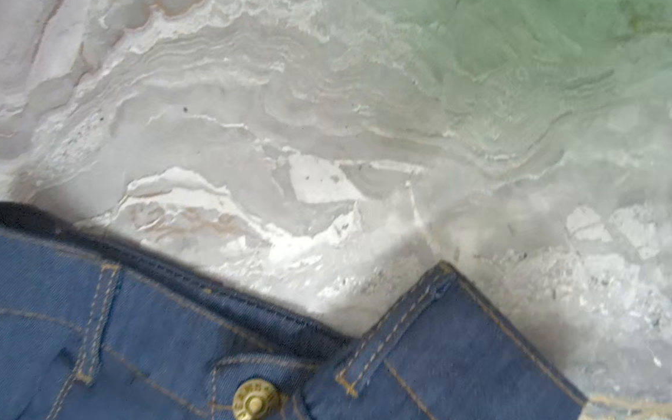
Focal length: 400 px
| brass button in frame | Yes. |
| range to the waistband at (424,353) | 13.4 centimeters. |
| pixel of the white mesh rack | Not in frame. |
